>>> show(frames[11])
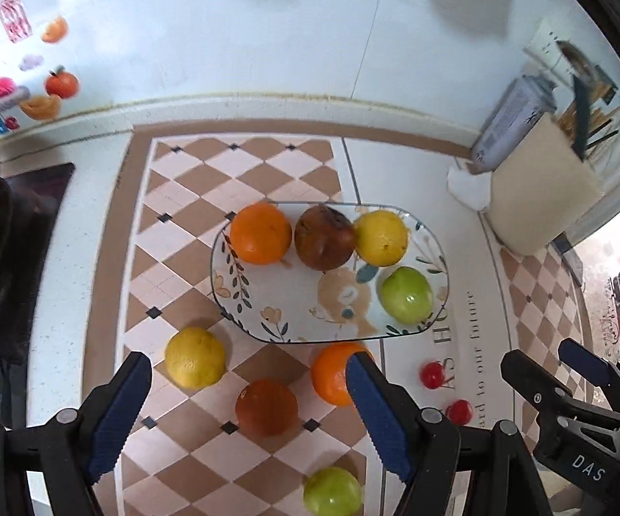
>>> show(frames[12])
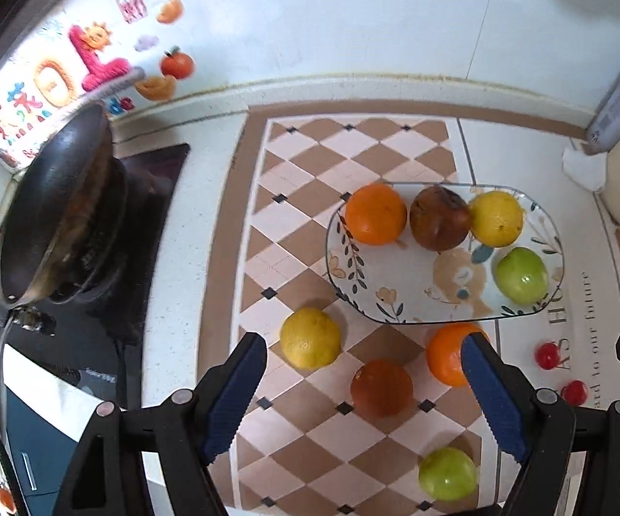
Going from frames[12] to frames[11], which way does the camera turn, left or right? right
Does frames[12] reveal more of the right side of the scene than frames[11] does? no
